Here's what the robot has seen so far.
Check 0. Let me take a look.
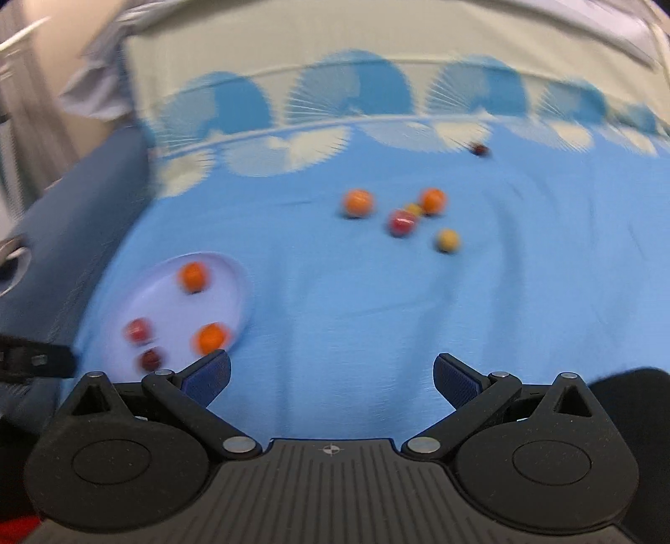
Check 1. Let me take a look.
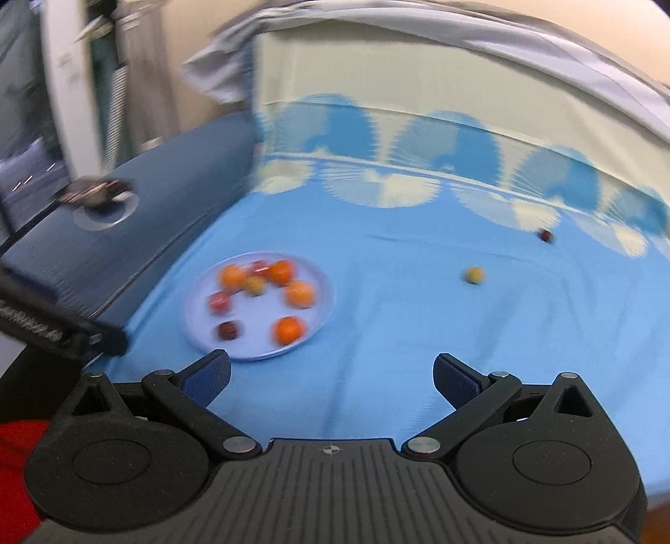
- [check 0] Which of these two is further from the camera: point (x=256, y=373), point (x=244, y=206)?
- I think point (x=244, y=206).
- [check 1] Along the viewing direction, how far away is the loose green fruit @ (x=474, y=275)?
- Looks like 0.431 m.
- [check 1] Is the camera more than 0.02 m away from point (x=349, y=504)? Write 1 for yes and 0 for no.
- 1
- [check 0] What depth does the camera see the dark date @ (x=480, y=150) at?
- About 0.473 m.
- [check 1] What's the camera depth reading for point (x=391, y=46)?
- 0.556 m or so.
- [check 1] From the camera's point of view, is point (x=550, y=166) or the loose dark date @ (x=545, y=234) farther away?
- My answer is point (x=550, y=166).
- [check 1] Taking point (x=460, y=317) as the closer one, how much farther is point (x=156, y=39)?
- 0.335 m more distance.
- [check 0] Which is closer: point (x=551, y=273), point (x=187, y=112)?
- The nearer one is point (x=551, y=273).
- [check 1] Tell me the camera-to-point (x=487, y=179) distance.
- 0.653 m or so.
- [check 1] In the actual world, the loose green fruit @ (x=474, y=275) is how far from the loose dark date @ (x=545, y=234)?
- ~0.233 m
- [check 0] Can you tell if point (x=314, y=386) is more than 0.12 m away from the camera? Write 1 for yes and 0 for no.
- 1
